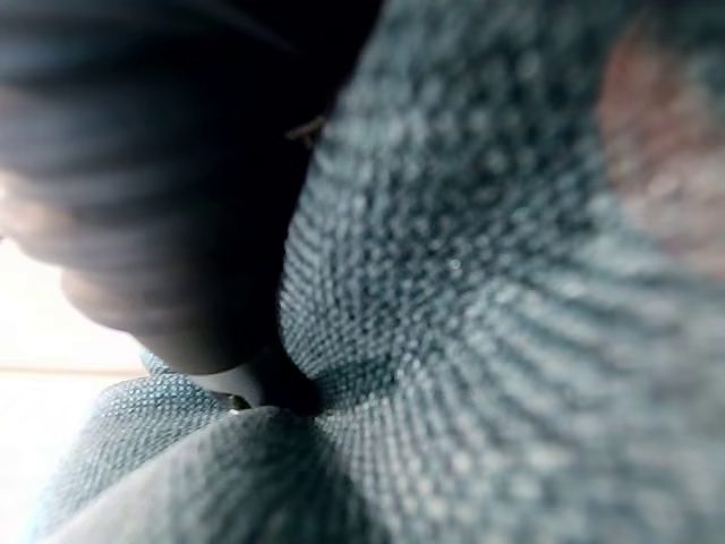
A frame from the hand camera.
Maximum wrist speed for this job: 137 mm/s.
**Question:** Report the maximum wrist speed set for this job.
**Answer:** 137 mm/s

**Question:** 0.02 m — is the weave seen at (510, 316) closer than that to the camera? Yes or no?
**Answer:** No.

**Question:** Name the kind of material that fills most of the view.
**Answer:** Woven fabric

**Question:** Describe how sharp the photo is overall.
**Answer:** Much of the photo is blurry, with only part of it in fairly clear focus.

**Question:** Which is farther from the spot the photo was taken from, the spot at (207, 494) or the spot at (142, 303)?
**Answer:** The spot at (142, 303).

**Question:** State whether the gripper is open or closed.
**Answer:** I can't tell whether the gripper is open or closed from this view.

